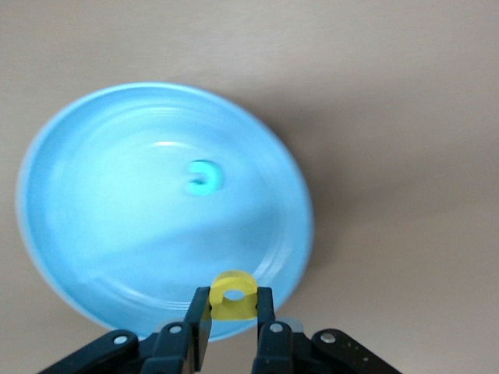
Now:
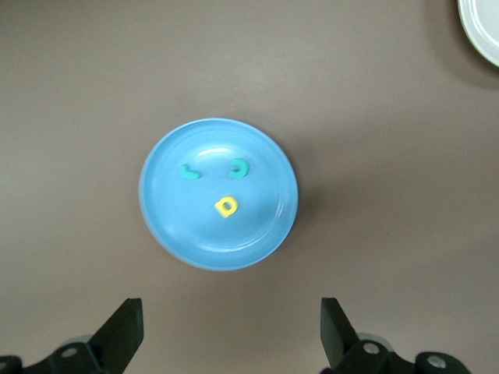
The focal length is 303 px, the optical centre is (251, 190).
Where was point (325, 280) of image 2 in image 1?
hidden
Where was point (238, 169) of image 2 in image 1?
[203, 180]
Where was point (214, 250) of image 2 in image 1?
[168, 311]
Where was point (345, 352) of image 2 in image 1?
on the gripper
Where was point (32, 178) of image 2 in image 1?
out of view
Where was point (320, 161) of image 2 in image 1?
[350, 162]
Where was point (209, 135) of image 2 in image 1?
[145, 118]
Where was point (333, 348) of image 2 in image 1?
on the gripper
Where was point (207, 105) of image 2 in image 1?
[140, 59]
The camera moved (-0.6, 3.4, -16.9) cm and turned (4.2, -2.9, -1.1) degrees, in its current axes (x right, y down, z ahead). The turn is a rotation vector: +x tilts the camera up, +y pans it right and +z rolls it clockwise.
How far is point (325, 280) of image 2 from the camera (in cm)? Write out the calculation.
Match in image 1: hidden, so can't triangulate
Depth ≈ 42.0 cm
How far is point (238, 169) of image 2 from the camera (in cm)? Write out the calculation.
Match in image 1: (203, 180)
Lens distortion: small
Without the rotation = (203, 180) rotated by (-4.2, 2.9, 1.1) degrees = (219, 201)
Shift in y = 201 - 169 = 32 px
Pixels from centre = 201 - 190 = 11 px
Depth = (focal length * move down - pixels from centre * move ahead) / shift = (303 * 3.4 - 11 * (-16.9)) / 32 = (1030.2 - (-185.9)) / 32 = 1216.1 / 32 = 38.0 cm
